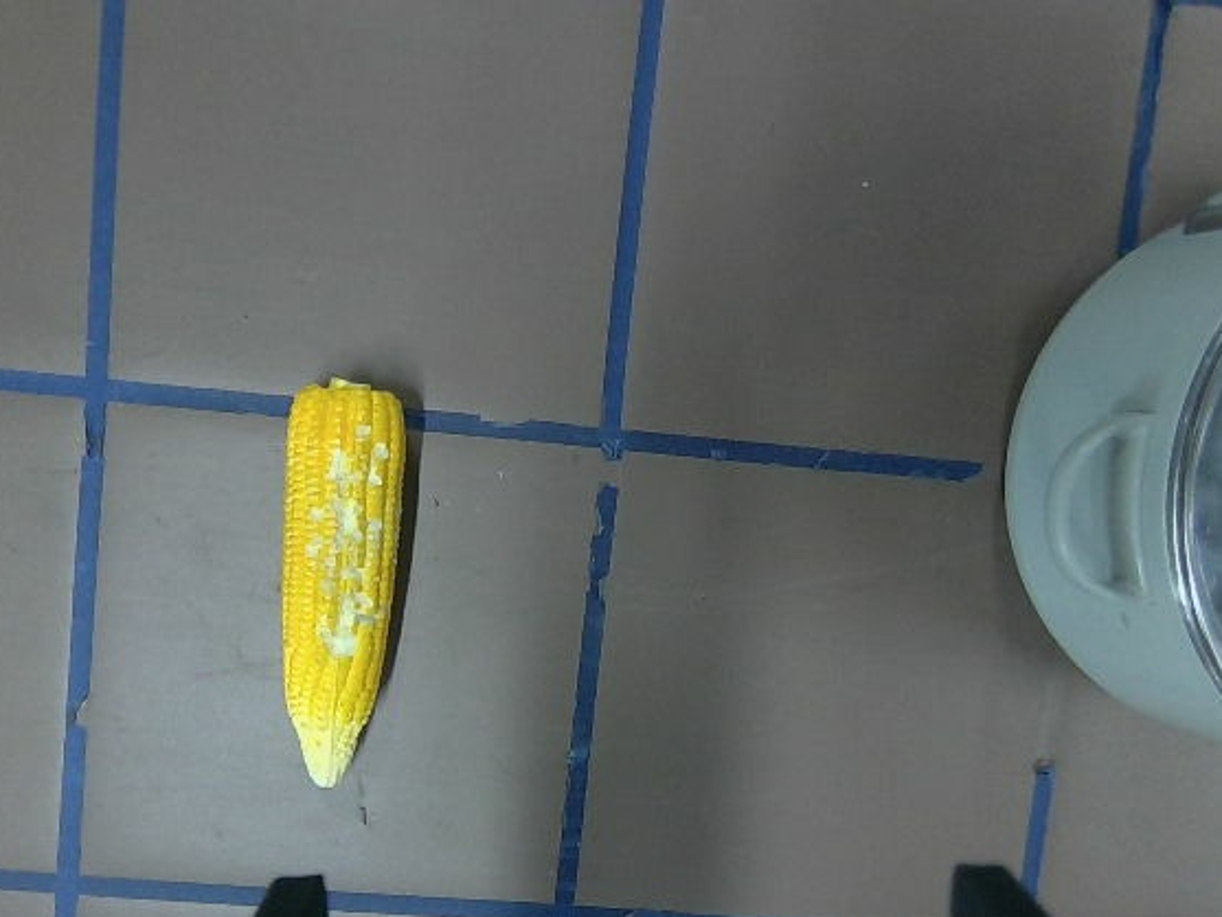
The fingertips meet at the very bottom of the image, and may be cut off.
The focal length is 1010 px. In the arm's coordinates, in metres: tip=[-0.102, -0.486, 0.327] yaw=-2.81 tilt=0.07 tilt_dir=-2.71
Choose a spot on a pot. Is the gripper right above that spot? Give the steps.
Pot: at (1128, 439)
Spot straight below the gripper: (532, 581)
Error right in the picture ≈ 0.226 m
Error up in the picture ≈ 0.066 m
Picture right, in the arm's axes = (cos(yaw), sin(yaw)) = (cos(-2.81), sin(-2.81)) = (-0.946, -0.326)
Picture up, in the arm's axes = (-sin(yaw), cos(yaw)) = (0.326, -0.946)
Move = error right × picture right + error up × picture up = 0.226 × (-0.946, -0.326) + 0.066 × (0.326, -0.946) = (-0.192, -0.136) m
Goal = tip + move = (-0.102, -0.486) + (-0.192, -0.136) = (-0.294, -0.622) m
Length of the move = √((-0.192)² + (-0.136)²) = 0.235 m
Lined up (within 0.02 m)? 0.235 ≥ 0.02, so no
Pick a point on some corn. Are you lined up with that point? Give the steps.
Corn: at (343, 426)
Spot straight below the gripper: (532, 581)
Error right in the picture ≈ -0.083 m
Error up in the picture ≈ 0.075 m
Picture right, in the arm's axes = (cos(yaw), sin(yaw)) = (cos(-2.81), sin(-2.81)) = (-0.946, -0.326)
Picture up, in the arm's axes = (-sin(yaw), cos(yaw)) = (0.326, -0.946)
Move = error right × picture right + error up × picture up = -0.083 × (-0.946, -0.326) + 0.075 × (0.326, -0.946) = (0.103, -0.044) m
Goal = tip + move = (-0.102, -0.486) + (0.103, -0.044) = (0.001, -0.530) m
Length of the move = √(0.103² + (-0.044)²) = 0.112 m
Lined up (within 0.02 m)? 0.112 ≥ 0.02, so no
